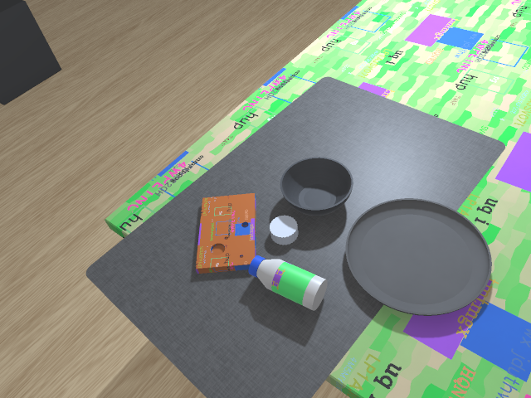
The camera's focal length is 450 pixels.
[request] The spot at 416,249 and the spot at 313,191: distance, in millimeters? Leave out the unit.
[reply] 194
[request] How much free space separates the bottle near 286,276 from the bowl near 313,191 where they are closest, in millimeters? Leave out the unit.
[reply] 90
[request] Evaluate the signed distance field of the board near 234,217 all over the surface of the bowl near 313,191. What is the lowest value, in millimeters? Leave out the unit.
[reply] 52
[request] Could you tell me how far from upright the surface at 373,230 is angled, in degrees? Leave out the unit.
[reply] 88
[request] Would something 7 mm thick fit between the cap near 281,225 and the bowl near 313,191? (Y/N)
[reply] Y.
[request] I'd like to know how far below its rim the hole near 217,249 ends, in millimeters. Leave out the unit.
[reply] 6
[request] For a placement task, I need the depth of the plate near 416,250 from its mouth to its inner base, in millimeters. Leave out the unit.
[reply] 14
